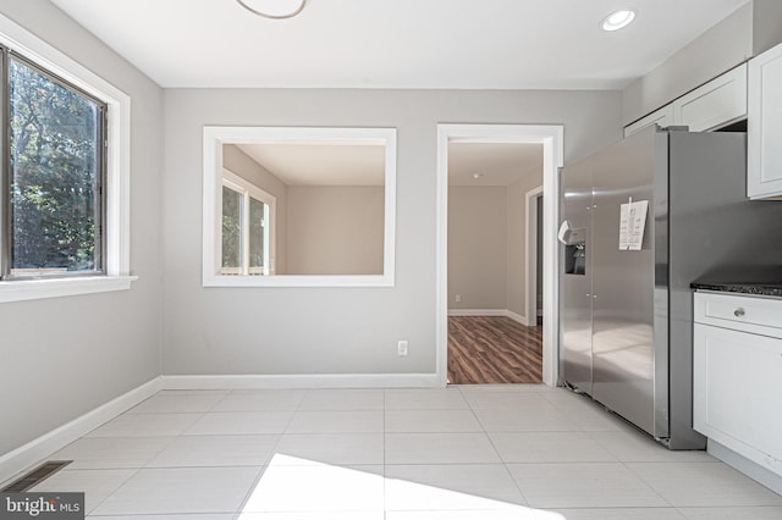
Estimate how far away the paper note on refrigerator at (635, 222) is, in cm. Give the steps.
Edge pixels: (635, 201), (632, 250)
Real size ≈ 28.3 cm
Size in the image = sqrt((635 - 632)^2 + (250 - 201)^2) = 49 px
Focal length ≈ 430 px
Depth = focal length * real size / size in the image = 430 * 28.3 / 49 = 248.3 cm
